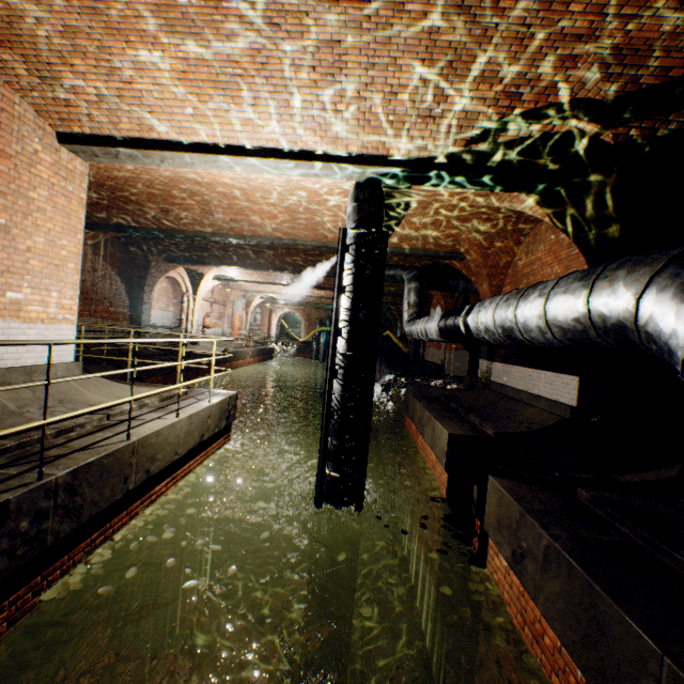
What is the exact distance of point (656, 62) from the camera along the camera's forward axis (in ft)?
11.6

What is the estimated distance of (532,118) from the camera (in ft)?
14.5

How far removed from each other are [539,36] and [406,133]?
1773 millimetres

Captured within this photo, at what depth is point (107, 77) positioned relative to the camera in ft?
14.6

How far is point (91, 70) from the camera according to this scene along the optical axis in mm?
4352

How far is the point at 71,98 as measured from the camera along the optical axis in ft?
15.8

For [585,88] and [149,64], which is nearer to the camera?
[585,88]

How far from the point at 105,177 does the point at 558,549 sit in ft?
34.4

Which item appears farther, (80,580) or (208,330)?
(208,330)

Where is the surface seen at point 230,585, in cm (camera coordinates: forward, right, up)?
(816, -266, -580)

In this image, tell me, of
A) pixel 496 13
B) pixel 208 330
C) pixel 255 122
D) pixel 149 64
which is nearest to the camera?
pixel 496 13

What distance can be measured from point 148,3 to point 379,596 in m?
11.3

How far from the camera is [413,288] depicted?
10969 mm

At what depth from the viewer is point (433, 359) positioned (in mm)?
17953

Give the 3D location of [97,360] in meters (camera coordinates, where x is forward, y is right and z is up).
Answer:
(11.61, -8.29, -0.63)

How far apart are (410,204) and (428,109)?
3481 millimetres

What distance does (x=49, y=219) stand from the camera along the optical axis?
18.1 feet

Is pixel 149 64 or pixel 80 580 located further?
pixel 149 64

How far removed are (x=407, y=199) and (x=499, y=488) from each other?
605 centimetres

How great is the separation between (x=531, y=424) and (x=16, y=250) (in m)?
9.09

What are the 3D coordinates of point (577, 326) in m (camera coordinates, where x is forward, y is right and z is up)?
(2.36, 1.62, 0.11)

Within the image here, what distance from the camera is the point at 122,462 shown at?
4.29 m

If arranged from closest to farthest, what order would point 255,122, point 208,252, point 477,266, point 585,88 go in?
1. point 585,88
2. point 255,122
3. point 477,266
4. point 208,252
